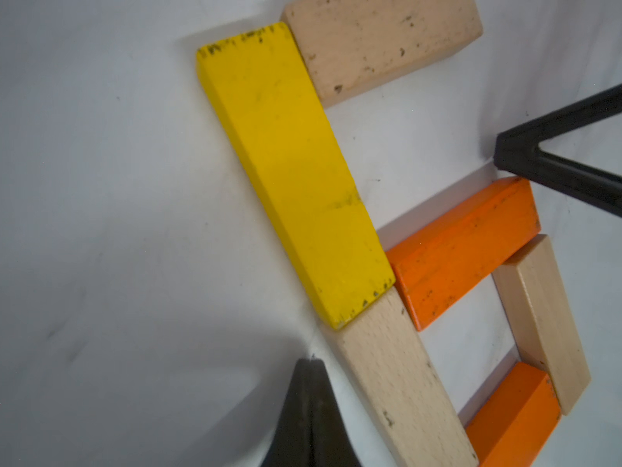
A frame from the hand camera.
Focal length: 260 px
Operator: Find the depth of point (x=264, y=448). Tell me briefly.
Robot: Estimated at 3.7 inches.
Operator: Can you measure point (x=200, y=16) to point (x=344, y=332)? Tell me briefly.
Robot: Around 4.1 inches.
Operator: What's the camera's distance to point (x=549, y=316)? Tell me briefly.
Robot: Depth: 5.3 inches.
